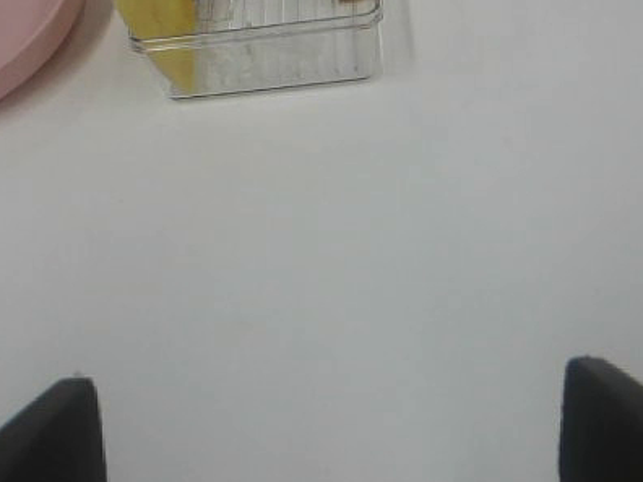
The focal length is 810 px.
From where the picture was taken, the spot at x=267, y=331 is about 36.2 centimetres away.
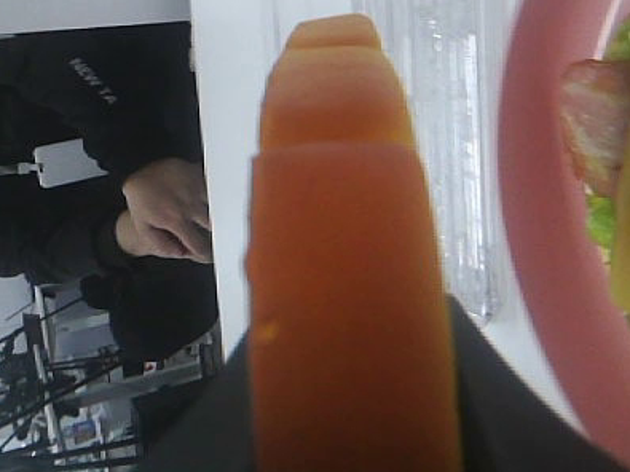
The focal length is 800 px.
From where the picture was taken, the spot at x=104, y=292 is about 120.5 centimetres away.
